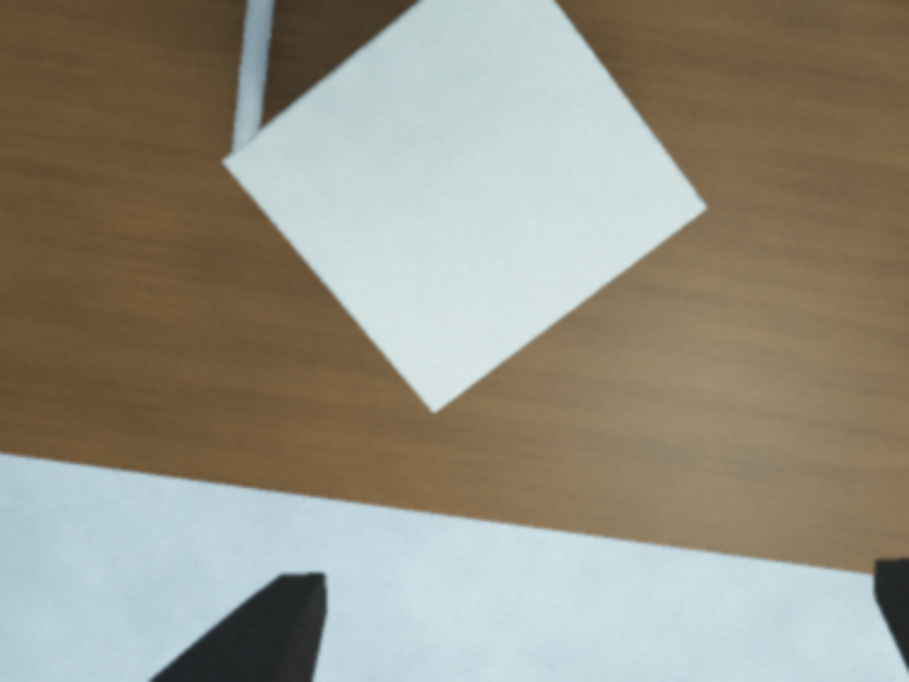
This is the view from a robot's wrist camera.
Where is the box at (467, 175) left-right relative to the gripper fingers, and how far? left 0.8 in
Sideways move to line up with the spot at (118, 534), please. left 5.3 in
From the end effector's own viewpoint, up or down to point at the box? up
